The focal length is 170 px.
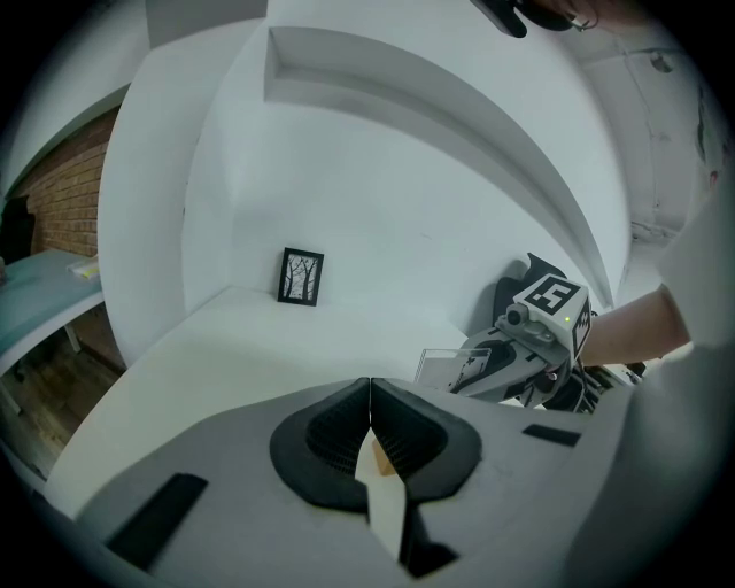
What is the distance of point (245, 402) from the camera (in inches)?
6.94

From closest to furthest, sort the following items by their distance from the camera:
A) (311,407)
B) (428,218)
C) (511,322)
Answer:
(311,407)
(511,322)
(428,218)

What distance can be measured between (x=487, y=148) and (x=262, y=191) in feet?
2.574

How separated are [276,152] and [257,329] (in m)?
0.460

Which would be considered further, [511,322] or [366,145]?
[366,145]

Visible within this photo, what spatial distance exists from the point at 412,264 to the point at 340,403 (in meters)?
0.525

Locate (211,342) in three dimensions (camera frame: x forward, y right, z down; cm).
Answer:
(24.0, -27.9, 8.9)

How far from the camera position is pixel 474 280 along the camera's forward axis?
633 mm

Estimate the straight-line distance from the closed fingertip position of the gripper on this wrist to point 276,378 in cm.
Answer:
20.8

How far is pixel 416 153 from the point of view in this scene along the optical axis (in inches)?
17.12

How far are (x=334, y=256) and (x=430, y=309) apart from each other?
0.393m

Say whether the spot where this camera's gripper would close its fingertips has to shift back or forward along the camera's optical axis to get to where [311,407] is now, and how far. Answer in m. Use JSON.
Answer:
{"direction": "back", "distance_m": 0.041}

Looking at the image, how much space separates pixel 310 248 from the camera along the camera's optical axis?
18.52 inches

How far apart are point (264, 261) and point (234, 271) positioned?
102mm

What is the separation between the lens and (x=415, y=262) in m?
0.553

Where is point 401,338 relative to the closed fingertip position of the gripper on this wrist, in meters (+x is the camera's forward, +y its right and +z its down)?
(0.349, 0.081, 0.070)

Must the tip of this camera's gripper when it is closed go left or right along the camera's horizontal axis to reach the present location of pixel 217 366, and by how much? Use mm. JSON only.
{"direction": "left", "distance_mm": 240}

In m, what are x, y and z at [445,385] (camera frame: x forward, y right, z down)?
(0.143, 0.071, 0.086)

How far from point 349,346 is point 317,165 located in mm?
474

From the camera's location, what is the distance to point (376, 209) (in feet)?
1.552

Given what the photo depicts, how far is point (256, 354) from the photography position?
0.262 m

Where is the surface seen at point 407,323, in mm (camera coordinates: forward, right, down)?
(559, 127, 100)

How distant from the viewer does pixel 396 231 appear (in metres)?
0.507

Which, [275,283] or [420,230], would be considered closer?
[275,283]

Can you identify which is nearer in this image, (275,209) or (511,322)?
(511,322)

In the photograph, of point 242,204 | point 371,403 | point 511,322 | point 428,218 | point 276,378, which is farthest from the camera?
point 428,218

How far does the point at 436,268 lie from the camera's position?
57.7 centimetres
